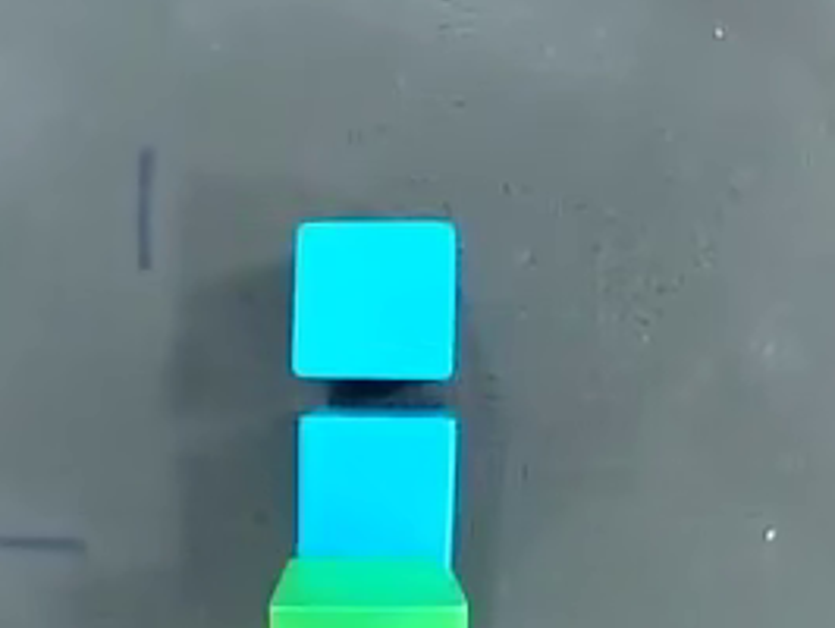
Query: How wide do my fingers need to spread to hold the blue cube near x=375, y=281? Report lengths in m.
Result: 0.029 metres
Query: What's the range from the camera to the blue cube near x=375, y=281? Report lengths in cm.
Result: 12.1 centimetres
